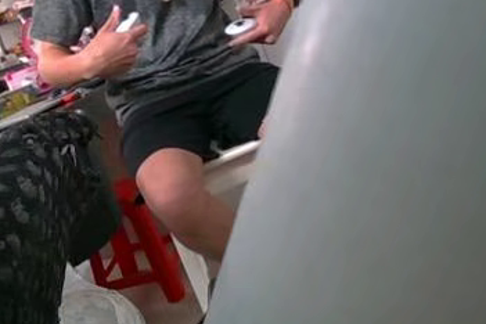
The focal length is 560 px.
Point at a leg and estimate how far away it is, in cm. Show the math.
Position in the image: (191, 213)
Edge pixels: (162, 221), (209, 193)
Span in pixels = sqrt((209 - 162)^2 + (221 - 193)^2) = 55 px
Actual span: about 8.9 cm
Distance = focal length * actual span / span in pixels = 560 * 8.9 / 55 = 90.6 cm
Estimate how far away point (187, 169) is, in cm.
92.6
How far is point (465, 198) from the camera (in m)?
0.041
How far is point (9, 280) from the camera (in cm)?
7.4
